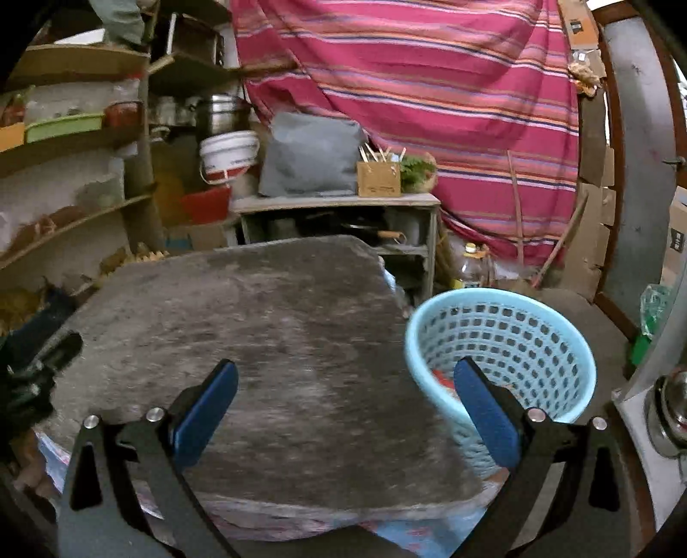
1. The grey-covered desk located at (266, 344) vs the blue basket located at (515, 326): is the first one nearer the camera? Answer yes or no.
yes
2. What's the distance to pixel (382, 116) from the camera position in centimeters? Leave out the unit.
105.7
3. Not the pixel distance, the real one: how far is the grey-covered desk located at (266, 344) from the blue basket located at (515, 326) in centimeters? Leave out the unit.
36.4
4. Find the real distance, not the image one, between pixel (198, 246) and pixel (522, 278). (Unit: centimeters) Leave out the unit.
156.7
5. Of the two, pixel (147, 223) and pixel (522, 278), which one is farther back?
pixel (522, 278)
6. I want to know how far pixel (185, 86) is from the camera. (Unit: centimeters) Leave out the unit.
89.7
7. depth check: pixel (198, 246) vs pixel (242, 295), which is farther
pixel (198, 246)
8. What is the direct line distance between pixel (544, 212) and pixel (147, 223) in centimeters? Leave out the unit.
197.8
